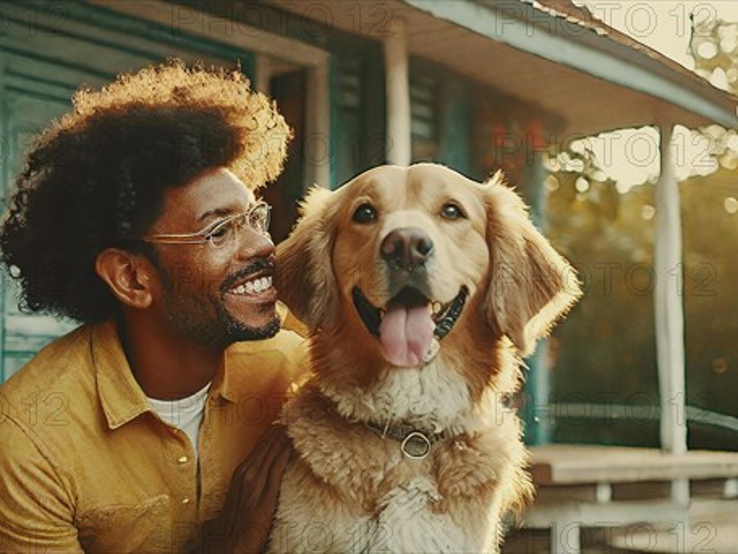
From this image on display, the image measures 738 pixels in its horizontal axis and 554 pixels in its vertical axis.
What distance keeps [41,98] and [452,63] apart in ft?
8.68

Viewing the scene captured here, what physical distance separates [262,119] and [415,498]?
4.29ft

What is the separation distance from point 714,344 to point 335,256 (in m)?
9.21

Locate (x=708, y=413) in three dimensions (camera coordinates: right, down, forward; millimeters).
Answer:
(3054, 1233, 10036)

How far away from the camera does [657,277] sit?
7.02 metres

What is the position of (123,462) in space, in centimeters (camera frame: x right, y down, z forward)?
(-62, 47, 278)

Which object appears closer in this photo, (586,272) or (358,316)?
(358,316)

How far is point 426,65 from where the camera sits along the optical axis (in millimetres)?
7107

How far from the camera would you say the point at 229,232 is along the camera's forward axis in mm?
2872

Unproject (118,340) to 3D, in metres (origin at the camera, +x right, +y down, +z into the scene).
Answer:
(-0.68, 0.17, 2.97)

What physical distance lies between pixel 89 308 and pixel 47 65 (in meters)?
2.80

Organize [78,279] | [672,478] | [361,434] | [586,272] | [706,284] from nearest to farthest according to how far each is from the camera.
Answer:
[361,434] → [78,279] → [672,478] → [706,284] → [586,272]

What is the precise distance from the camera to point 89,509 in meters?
2.73

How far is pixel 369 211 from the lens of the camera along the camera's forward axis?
8.48 feet

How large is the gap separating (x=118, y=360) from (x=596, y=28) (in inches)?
176

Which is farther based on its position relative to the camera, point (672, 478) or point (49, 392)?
point (672, 478)

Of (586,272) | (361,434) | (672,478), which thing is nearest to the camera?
(361,434)

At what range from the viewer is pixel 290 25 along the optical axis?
6441mm

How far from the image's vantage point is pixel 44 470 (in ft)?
8.66

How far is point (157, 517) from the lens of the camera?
280 centimetres

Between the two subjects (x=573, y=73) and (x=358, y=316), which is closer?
(x=358, y=316)

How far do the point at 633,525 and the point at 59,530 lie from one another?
5.10 metres

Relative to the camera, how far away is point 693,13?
5.85m
